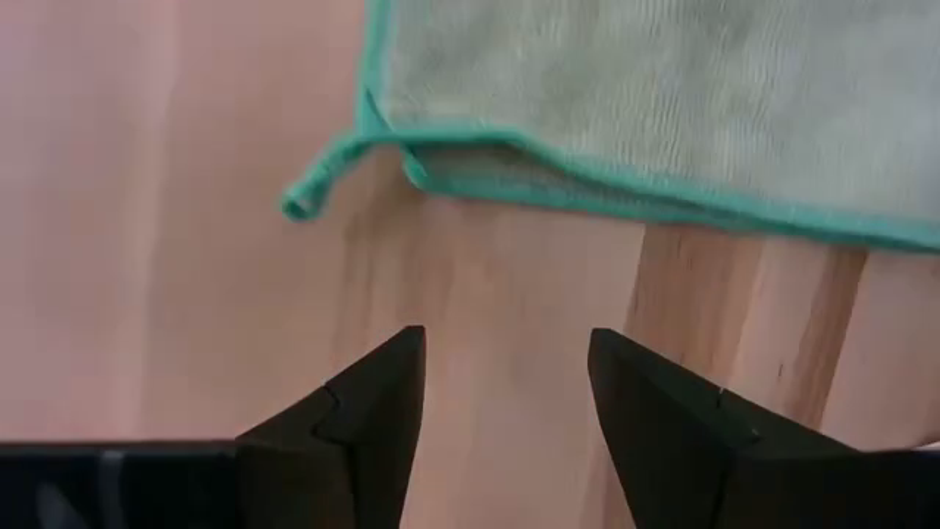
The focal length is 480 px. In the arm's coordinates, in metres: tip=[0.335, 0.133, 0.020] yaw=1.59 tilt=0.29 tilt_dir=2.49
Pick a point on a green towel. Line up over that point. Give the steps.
Green towel: at (736, 115)
Going straight down, the gripper lands at: (493, 326)
Gap right in the picture ~ 0.074 m
Gap up in the picture ~ 0.061 m
Picture right, in the arm's axes = (cos(yaw), sin(yaw)) = (cos(1.59), sin(1.59)) = (-0.019, 1.000)
Picture up, in the arm's axes = (-sin(yaw), cos(yaw)) = (-1.000, -0.019)
Move = gap right * picture right + gap up * picture up = 0.074 * (-0.019, 1.000) + 0.061 * (-1.000, -0.019) = (-0.062, 0.073) m
Target = tip + move = (0.335, 0.133) + (-0.062, 0.073) = (0.273, 0.206) m
Distance to move = sqrt((-0.062)**2 + 0.073**2) = 0.096 m
Lined up to begin with (within 0.02 m)? 0.096 >= 0.02, so no
